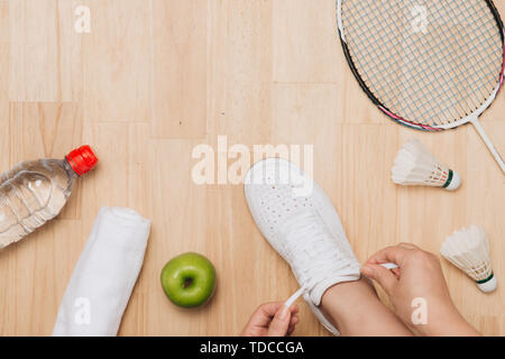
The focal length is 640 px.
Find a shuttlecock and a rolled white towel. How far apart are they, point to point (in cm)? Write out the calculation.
Shuttlecock: pixel (422, 168), depth ~ 78.9 cm
Rolled white towel: pixel (103, 275), depth ~ 78.1 cm
Gap across the image ~ 41.1 cm
Depth gap = 78.9 - 78.1 = 0.8 cm
Total distance = sqrt(gap across the image**2 + depth gap**2) = sqrt(41.1**2 + 0.8**2) = 41.1 cm
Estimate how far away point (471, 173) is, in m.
0.813
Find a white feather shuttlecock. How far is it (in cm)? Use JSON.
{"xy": [471, 256], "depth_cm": 78.6}
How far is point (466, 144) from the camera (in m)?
0.812
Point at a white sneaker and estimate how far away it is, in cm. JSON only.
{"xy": [301, 228], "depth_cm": 79.7}
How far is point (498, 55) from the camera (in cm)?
78.5
